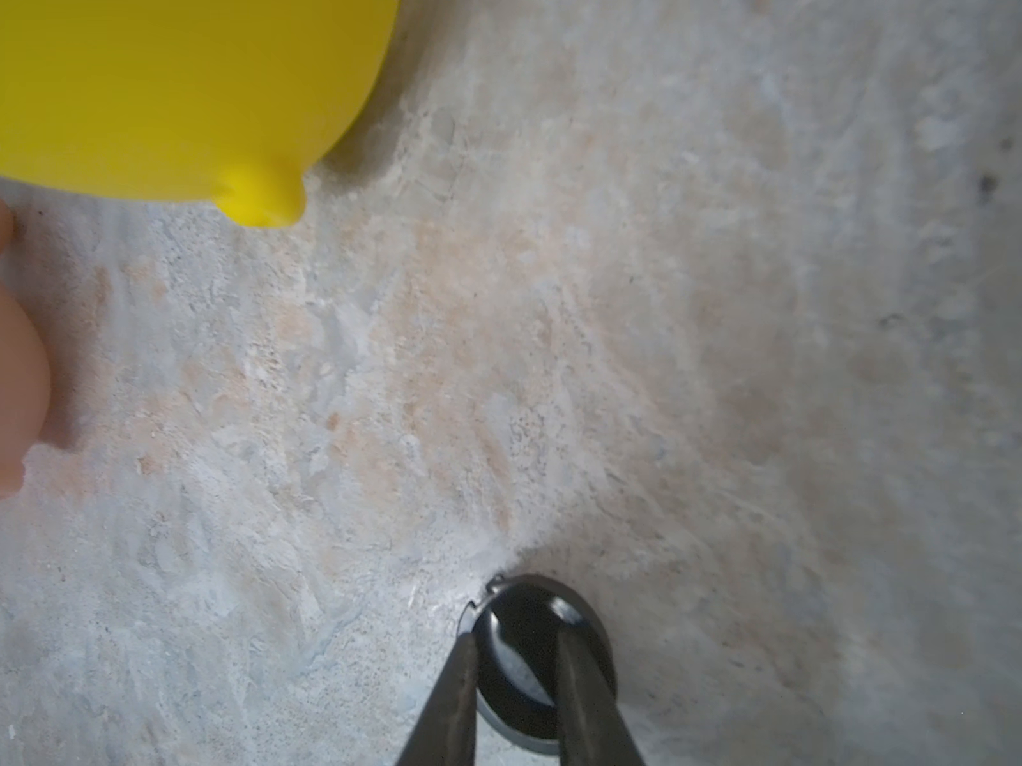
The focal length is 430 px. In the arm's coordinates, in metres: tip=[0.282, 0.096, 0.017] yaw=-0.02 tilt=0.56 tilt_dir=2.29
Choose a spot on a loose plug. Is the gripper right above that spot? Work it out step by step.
Loose plug: at (533, 601)
Going straight down, the gripper lands at: (519, 651)
Error right in the image ≈ 0.003 m
Error up in the image ≈ 0.010 m
Image right, in the arm's axes = (cos(yaw), sin(yaw)) = (cos(-0.02), sin(-0.02)) = (1.000, -0.020)
Image up, in the arm's axes = (-sin(yaw), cos(yaw)) = (0.020, 1.000)
Move = error right * image right + error up * image up = 0.003 * (1.000, -0.020) + 0.010 * (0.020, 1.000) = (0.003, 0.010) m
New position = tip + move = (0.282, 0.096) + (0.003, 0.010) = (0.285, 0.106) m
Distance to move = sqrt(0.003^2 + 0.010^2) = 0.010 m
Lined up (within 0.02 m)? 0.010 < 0.02, so yes
